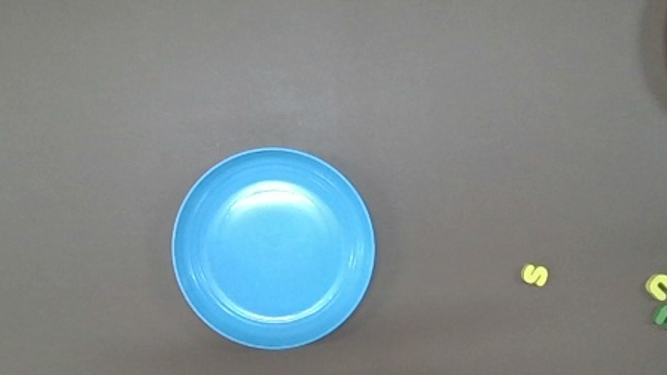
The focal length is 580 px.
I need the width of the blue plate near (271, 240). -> 19.9 cm
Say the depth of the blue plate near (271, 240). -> 58.3 cm
